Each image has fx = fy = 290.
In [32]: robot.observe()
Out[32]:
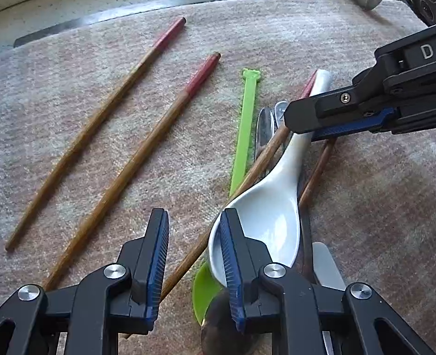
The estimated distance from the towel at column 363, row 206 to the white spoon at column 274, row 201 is 2.5 inches.
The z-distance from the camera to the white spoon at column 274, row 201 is 6.0 inches.
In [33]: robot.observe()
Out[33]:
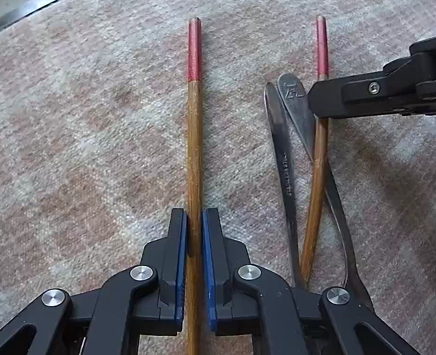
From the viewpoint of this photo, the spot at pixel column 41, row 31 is 5.5 inches away.
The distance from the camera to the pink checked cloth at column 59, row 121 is 5.1 inches.
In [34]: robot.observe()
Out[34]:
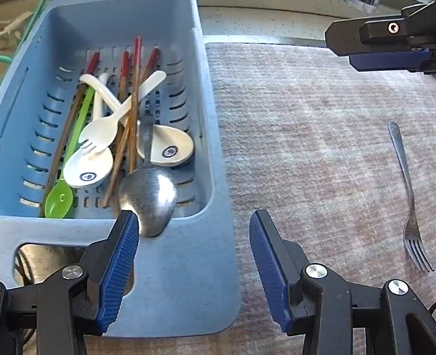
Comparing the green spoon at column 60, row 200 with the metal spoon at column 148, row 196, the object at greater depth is the green spoon.
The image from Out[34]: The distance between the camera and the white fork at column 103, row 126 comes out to 9.7 inches.
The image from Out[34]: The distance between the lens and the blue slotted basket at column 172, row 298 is 5.3 inches.
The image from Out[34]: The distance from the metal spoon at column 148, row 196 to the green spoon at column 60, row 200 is 4.3 inches.
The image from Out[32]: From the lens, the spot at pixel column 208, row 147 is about 6.8 inches away.
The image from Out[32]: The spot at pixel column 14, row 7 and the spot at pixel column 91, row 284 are 15.8 inches apart.
